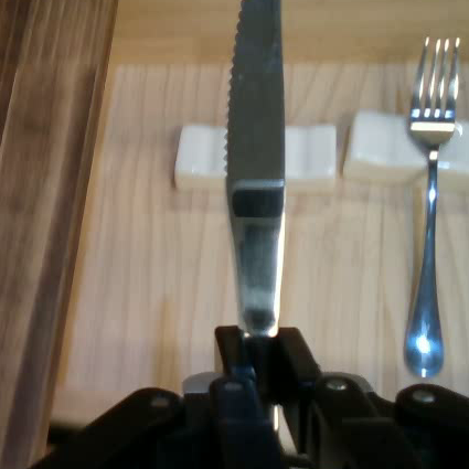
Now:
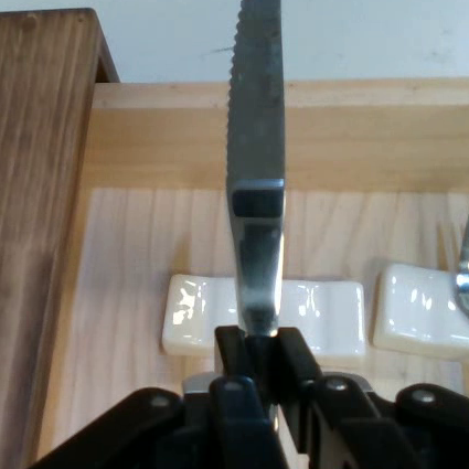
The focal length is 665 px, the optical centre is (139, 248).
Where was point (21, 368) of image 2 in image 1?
[72, 144]
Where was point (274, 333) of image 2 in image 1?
on the gripper
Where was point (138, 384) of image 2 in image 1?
[154, 211]
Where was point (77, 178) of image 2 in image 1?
[113, 20]
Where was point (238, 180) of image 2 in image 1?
moved
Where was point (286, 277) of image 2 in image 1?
hidden
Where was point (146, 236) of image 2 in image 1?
[161, 102]
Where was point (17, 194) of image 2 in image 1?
[67, 28]
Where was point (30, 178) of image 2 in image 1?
[77, 16]
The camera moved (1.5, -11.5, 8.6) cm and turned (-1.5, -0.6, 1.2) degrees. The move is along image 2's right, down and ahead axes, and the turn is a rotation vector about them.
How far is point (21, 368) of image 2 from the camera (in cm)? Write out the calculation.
Match in image 1: (72, 144)
Lens distortion: small
Corrected for the turn = (72, 144) rotated by (1.5, 0.6, -1.2) degrees = (76, 128)
Disparity in y = 128 − 368 = -240 px
Pixels from centre = 128 − 248 = -120 px
Depth = (focal length × move down − pixels from centre × move ahead) ÷ disparity = (665 × (-11.5) − (-120) × 8.6) ÷ (-240) = (-7647.5 − (-1032)) ÷ (-240) = -6615.5 ÷ (-240) = 27.6 cm
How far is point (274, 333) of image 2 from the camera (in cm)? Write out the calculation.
Match in image 1: it moves with the camera, so can't triangulate
Depth ≈ 17.7 cm
